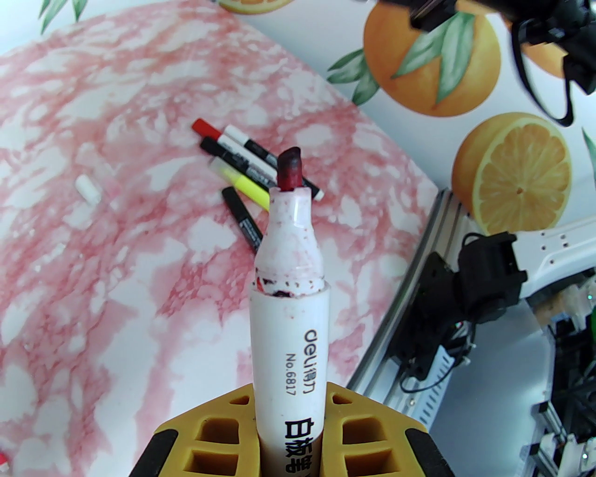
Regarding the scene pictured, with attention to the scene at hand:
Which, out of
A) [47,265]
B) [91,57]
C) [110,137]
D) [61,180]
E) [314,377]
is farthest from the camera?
[91,57]

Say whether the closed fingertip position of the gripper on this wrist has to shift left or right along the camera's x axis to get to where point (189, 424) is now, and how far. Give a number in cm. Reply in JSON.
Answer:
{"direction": "left", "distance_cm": 1.9}

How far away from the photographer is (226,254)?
11.71 inches

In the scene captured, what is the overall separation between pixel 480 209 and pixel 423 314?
1.148ft

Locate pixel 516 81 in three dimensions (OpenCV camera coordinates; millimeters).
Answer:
(402, -281, 380)

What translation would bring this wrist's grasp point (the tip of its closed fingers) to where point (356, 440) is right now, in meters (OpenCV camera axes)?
(0.024, 0.010, -0.020)

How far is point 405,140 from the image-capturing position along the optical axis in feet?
1.922

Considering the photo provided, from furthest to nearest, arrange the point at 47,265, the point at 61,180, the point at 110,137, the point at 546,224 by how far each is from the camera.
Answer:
the point at 546,224
the point at 110,137
the point at 61,180
the point at 47,265

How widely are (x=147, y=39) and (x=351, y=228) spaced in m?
0.447

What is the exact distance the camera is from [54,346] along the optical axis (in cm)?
18.4

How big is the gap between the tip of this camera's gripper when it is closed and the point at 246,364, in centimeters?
17.9

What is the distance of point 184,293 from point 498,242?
1.052ft

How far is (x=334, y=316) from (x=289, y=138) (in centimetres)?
24.6

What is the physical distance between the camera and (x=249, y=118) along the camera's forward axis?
0.403 metres

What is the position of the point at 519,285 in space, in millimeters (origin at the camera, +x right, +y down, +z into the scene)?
(233, 46, 248)

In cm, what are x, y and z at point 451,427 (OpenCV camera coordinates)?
(21.7, 25.0, 31.6)

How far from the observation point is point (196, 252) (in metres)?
0.284

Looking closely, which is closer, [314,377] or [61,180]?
[314,377]

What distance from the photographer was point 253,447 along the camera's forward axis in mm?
57

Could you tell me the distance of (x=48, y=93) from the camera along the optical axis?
27.1 cm

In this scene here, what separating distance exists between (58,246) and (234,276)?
0.562ft

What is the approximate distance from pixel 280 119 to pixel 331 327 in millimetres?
294

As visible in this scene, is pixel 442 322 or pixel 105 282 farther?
pixel 442 322

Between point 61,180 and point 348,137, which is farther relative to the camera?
point 348,137

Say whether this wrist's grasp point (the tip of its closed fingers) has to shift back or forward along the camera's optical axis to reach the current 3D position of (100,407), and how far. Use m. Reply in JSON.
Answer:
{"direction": "forward", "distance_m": 0.090}

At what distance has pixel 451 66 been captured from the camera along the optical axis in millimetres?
442

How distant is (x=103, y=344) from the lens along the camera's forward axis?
207mm
